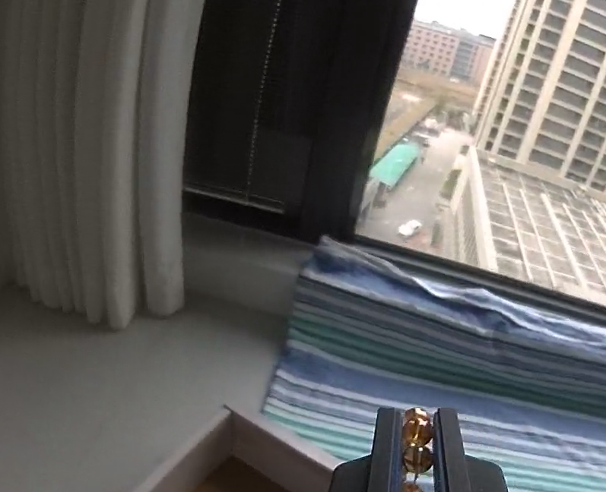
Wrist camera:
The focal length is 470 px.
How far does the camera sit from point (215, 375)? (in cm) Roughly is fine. around 74 cm
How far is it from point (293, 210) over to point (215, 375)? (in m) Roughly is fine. around 0.35 m
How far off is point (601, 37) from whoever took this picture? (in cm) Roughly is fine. around 62 cm
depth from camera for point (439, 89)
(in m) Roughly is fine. around 0.76 m
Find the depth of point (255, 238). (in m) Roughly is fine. around 0.89 m
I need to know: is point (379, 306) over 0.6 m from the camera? yes
